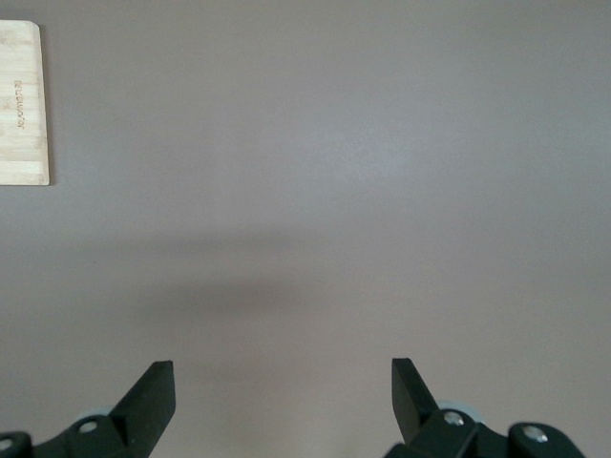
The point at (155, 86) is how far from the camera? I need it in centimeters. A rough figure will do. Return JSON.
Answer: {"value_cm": 56}
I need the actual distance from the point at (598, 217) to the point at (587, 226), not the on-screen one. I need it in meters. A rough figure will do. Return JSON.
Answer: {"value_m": 0.02}
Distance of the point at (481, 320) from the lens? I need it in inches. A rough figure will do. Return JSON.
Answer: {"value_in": 24}
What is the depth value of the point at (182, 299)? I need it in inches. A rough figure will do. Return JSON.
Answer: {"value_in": 24}
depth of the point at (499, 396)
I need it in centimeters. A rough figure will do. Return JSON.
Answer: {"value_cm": 63}
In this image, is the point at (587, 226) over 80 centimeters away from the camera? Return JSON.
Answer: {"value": false}
